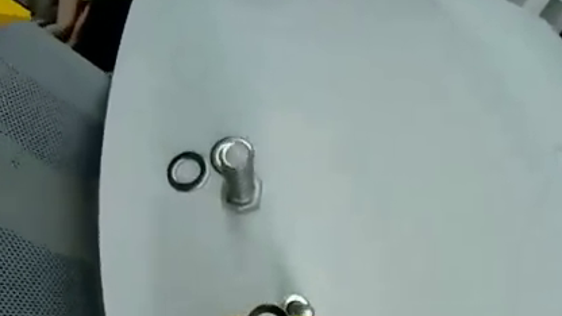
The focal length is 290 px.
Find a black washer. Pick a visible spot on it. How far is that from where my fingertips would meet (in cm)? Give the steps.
Where the fingertips would meet: pixel (277, 312), depth ≈ 12.8 cm
Black washer: pixel (188, 155), depth ≈ 23.9 cm
Ahead = object depth − fingertip depth = 23.9 − 12.8 = 11.1 cm
Right of the fingertips ≈ -6.7 cm
Down from the fingertips ≈ -8.9 cm
Distance = √(ahead² + right² + down²) = √(11.1² + (-6.7)² + (-8.9)²) = 15.7 cm
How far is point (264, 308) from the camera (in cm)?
12.5
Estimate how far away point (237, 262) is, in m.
0.21
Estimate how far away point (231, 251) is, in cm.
21.2
